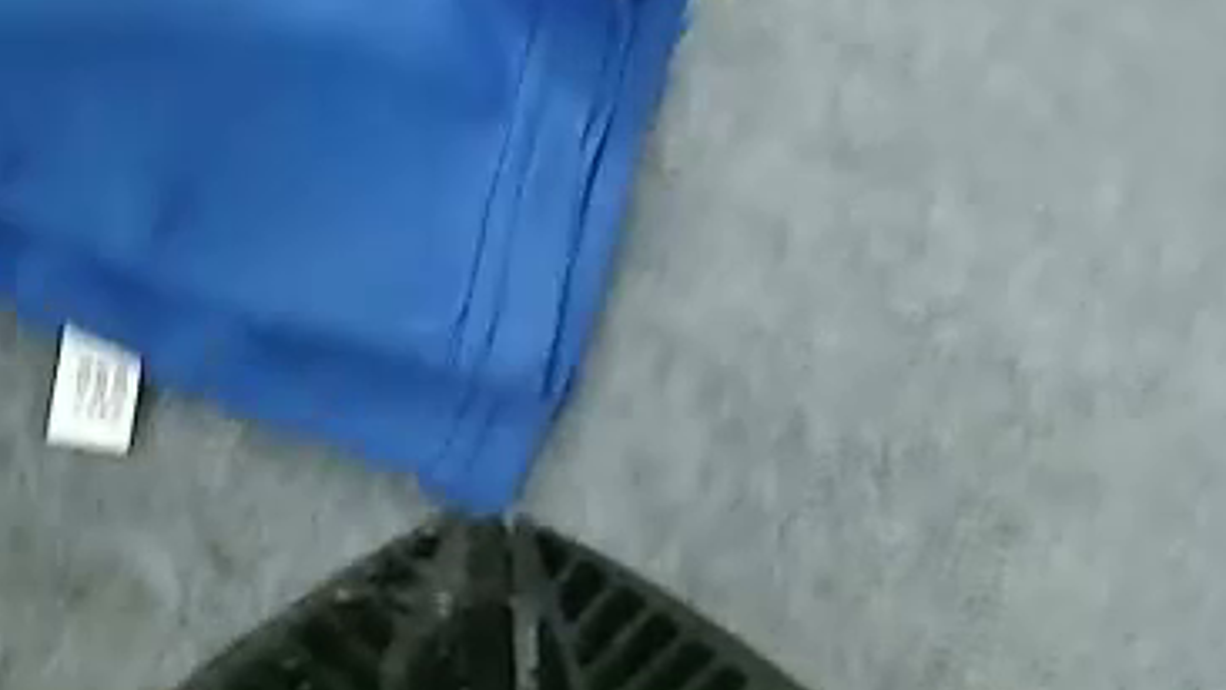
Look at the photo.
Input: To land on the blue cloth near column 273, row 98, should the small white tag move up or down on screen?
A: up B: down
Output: A
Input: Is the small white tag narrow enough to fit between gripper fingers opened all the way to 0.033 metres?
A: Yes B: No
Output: A
